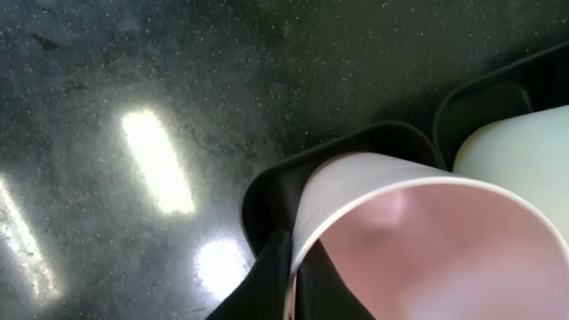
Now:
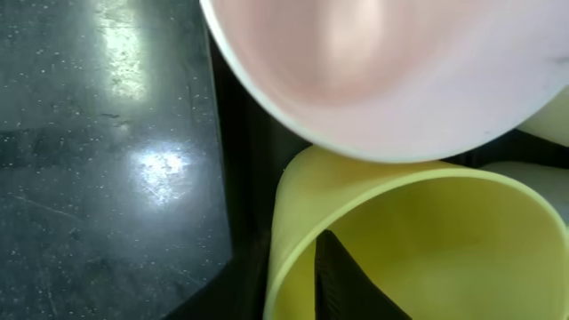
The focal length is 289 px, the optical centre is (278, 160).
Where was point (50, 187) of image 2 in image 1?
out of view
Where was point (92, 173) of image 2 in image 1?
out of view
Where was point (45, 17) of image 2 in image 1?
[136, 263]
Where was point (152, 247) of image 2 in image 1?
out of view
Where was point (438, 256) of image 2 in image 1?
out of view
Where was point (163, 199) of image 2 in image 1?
out of view
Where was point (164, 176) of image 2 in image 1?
out of view
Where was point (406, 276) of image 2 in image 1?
out of view
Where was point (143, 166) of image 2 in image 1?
out of view
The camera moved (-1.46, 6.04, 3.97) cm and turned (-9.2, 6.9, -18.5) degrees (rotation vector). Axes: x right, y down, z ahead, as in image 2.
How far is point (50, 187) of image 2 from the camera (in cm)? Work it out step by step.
In image 1: out of view, so can't triangulate
Depth ≈ 13.3 cm
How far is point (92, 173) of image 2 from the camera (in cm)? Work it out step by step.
In image 1: out of view, so can't triangulate
Depth ≈ 13.4 cm
